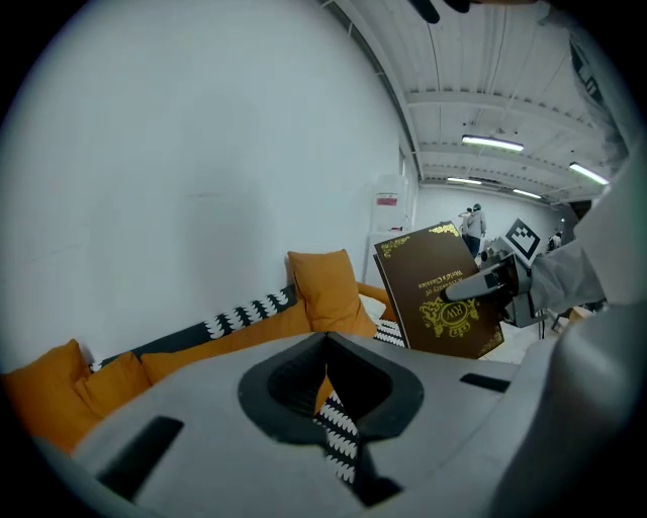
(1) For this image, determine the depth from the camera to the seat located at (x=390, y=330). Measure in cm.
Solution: Approx. 75.0 centimeters.
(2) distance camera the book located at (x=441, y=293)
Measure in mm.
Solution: Approx. 208 millimeters.
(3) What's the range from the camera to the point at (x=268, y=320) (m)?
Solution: Approx. 0.474 meters.
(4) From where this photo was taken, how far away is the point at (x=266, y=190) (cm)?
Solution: Approx. 49.6 centimeters.
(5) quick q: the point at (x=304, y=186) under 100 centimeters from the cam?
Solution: Yes.
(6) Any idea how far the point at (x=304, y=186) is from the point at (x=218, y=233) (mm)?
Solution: Approx. 414 millimeters.
